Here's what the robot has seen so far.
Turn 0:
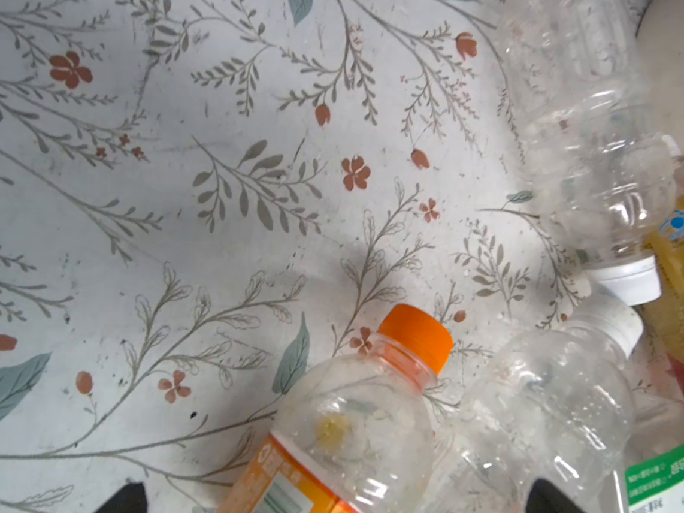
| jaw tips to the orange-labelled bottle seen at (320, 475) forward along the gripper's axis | 3.0cm |
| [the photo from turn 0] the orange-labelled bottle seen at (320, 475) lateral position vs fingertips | Left 0.4cm |
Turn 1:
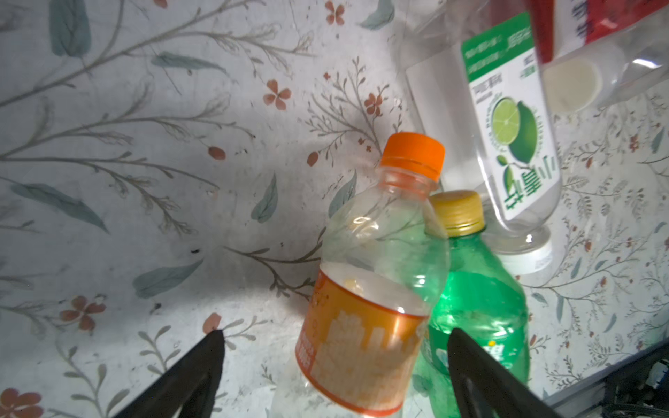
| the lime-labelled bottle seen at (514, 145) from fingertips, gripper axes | Right 10.3cm, up 5.9cm, forward 7.1cm |
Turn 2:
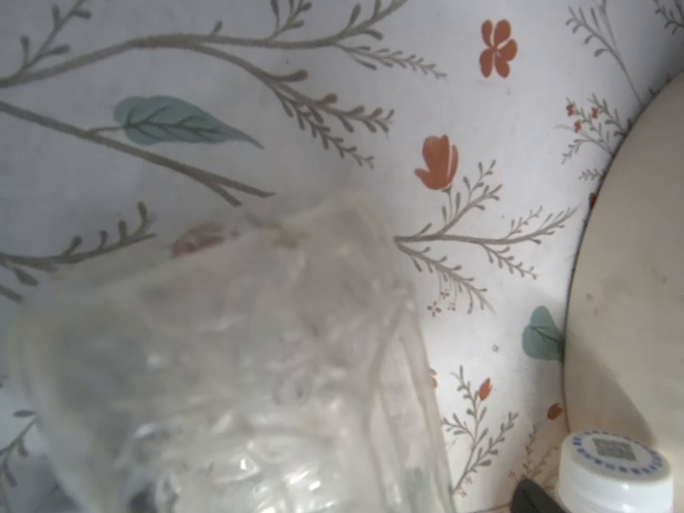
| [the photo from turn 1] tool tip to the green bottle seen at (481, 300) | 8.1cm |
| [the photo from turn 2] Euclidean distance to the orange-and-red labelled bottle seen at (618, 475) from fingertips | 8.8cm |
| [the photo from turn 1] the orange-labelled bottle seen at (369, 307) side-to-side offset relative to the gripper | Right 1.5cm |
